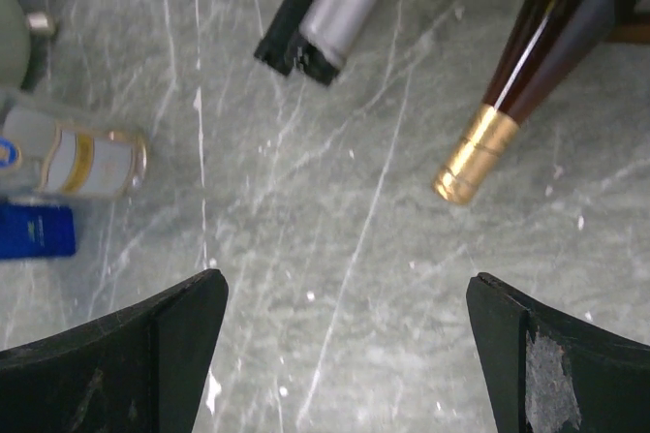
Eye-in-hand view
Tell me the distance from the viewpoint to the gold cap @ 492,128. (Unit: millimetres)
252 mm.
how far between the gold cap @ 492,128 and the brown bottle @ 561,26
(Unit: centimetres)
6.4 cm.
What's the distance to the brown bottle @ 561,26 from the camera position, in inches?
9.1 in.
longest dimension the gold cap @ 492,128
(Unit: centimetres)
6.2 cm.
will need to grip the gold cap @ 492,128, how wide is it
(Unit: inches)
1.0 in.
